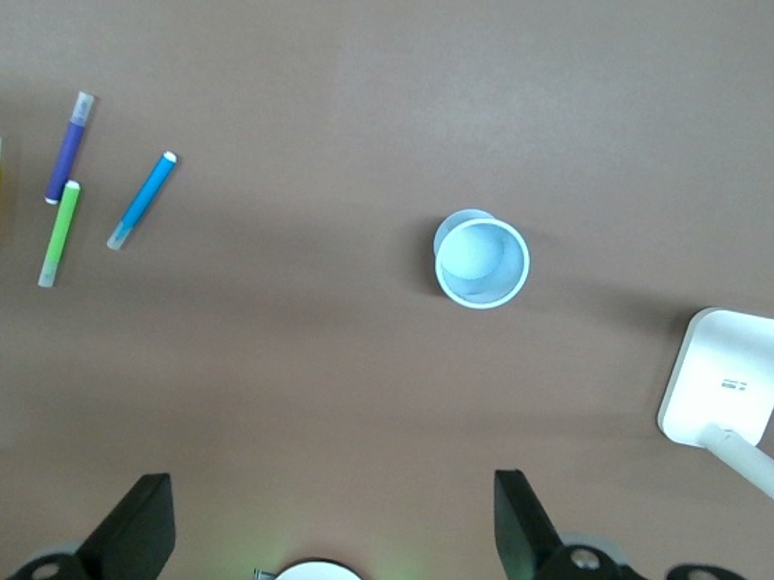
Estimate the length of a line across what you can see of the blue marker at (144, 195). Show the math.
True span ≈ 13.6 cm
Endpoints: (111, 247), (173, 152)
Span in the image = √((173 − 111)² + (247 − 152)²) = 113 px
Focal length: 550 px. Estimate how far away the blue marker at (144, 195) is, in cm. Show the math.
Depth = focal length × true span / span in the image = 550 × 13.6 / 113 = 66.2 cm
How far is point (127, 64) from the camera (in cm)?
59.6
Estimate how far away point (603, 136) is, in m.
0.589
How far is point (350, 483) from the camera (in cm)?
69.5
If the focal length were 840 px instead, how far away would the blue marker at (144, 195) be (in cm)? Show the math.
Depth = focal length × true span / span in the image = 840 × 13.6 / 113 = 101.1 cm
